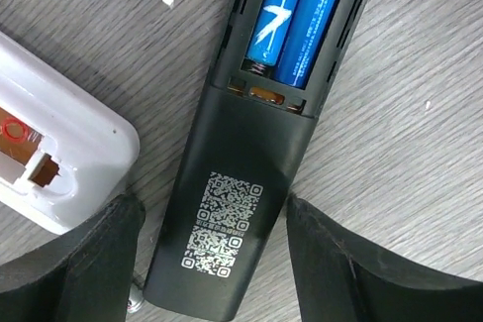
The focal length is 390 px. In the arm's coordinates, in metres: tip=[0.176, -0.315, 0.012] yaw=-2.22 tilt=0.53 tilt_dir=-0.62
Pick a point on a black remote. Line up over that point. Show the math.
Black remote: pixel (231, 164)
Spot straight below the gripper: (212, 205)
Error right in the image ≈ 0.007 m
Error up in the image ≈ 0.020 m
Image right, in the arm's axes = (cos(yaw), sin(yaw)) = (cos(-2.22), sin(-2.22)) = (-0.605, -0.797)
Image up, in the arm's axes = (-sin(yaw), cos(yaw)) = (0.797, -0.605)
Move = error right × image right + error up × image up = 0.007 × (-0.605, -0.797) + 0.020 × (0.797, -0.605) = (0.012, -0.018) m
Target = tip + move = (0.176, -0.315) + (0.012, -0.018) = (0.188, -0.333) m
Distance to move = √(0.012² + (-0.018)²) = 0.022 m
Lined up to begin with (within 0.02 m)? 0.022 ≥ 0.02, so no
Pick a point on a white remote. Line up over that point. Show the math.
White remote: pixel (13, 140)
Spot straight below the gripper: (212, 205)
Error right in the image ≈ -0.068 m
Error up in the image ≈ 0.027 m
Image right, in the arm's axes = (cos(yaw), sin(yaw)) = (cos(-2.22), sin(-2.22)) = (-0.605, -0.797)
Image up, in the arm's axes = (-sin(yaw), cos(yaw)) = (0.797, -0.605)
Move = error right × image right + error up × image up = -0.068 × (-0.605, -0.797) + 0.027 × (0.797, -0.605) = (0.063, 0.038) m
Target = tip + move = (0.176, -0.315) + (0.063, 0.038) = (0.239, -0.277) m
Distance to move = √(0.063² + 0.038²) = 0.074 m
Lined up to begin with (within 0.02 m)? 0.074 ≥ 0.02, so no
